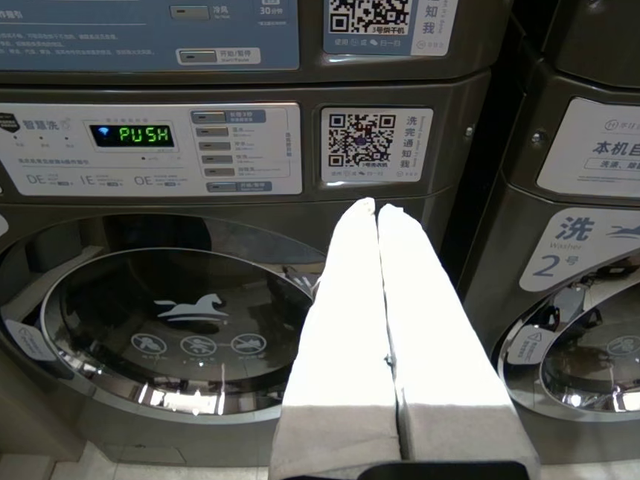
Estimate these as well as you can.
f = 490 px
**Question:** Identify whichever of the spot at pixel <228, 296> and the spot at pixel <538, 201> lies farther from the camera.
**Answer:** the spot at pixel <228, 296>

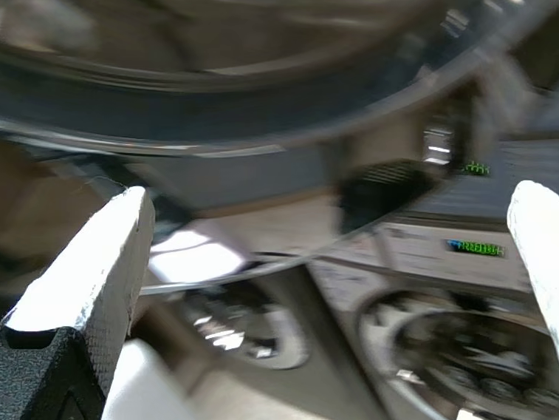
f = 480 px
**Question:** Identify whichever of the spot at pixel <275, 378> and the spot at pixel <357, 329> lies farther from the camera.
**Answer:** the spot at pixel <275, 378>

